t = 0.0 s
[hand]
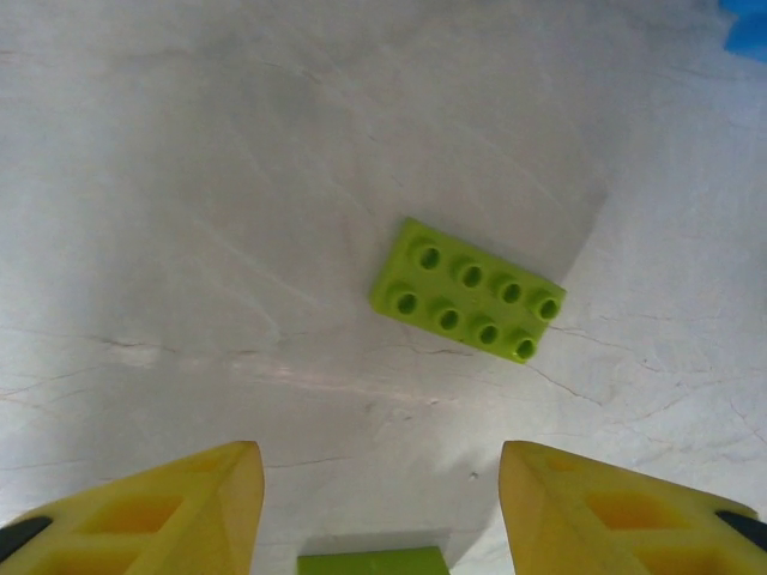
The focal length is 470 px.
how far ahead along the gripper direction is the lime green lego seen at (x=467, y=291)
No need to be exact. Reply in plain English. 71mm ahead.
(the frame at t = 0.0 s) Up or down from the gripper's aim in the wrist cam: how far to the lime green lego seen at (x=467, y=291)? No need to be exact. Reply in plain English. Moving 3mm up aligns it.
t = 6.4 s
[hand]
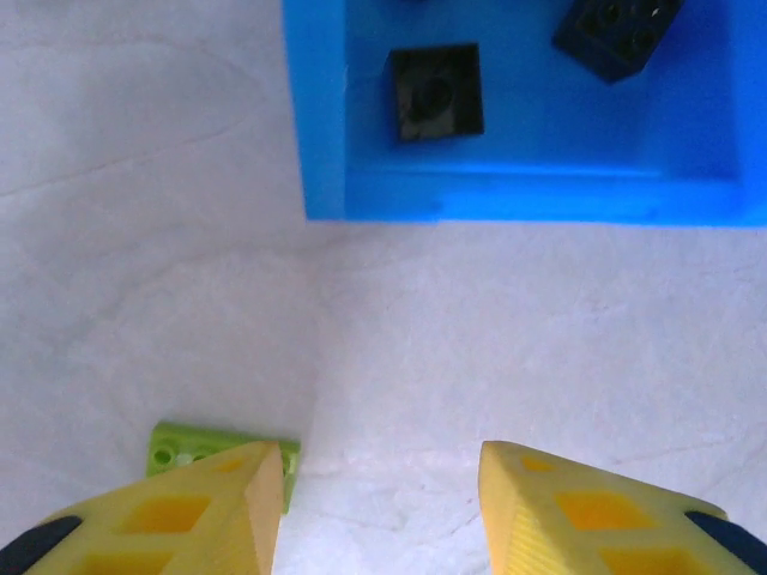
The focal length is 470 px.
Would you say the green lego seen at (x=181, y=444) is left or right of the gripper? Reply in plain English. The green lego seen at (x=181, y=444)? left.
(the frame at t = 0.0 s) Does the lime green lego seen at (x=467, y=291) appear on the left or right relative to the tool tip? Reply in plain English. Right for the lime green lego seen at (x=467, y=291).
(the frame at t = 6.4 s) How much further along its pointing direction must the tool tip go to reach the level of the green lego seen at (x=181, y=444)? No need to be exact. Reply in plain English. 81mm from the fingertips.
